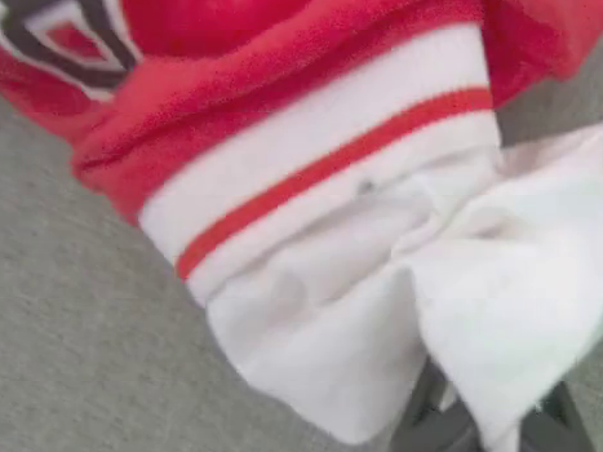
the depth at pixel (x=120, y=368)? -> About 15.6 cm from the camera.
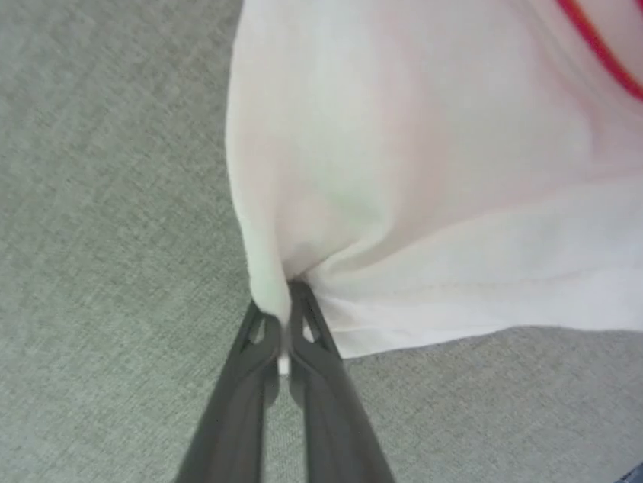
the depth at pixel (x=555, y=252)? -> About 10.2 cm from the camera.
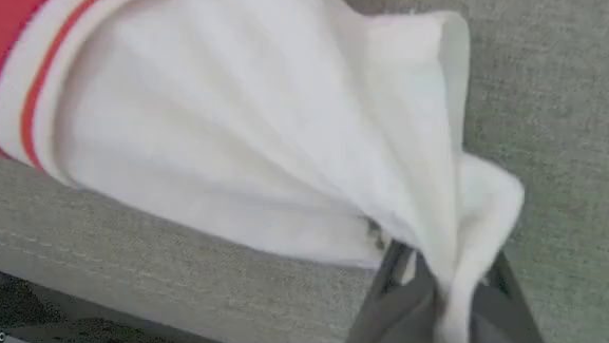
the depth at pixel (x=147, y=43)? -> About 13.8 cm from the camera.
